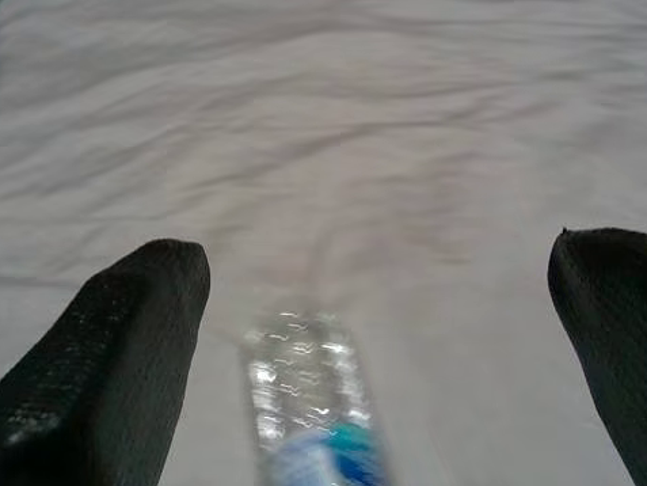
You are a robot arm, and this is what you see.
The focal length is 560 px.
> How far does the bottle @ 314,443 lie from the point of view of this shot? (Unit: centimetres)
33.4 centimetres.
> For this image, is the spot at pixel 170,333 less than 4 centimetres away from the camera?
Nope.
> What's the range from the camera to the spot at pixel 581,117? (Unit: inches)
19.0 inches.
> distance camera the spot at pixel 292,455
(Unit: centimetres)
33.3 centimetres.
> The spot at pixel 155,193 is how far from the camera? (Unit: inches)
18.9 inches.
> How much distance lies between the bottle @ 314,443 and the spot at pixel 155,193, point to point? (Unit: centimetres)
25.7 centimetres.
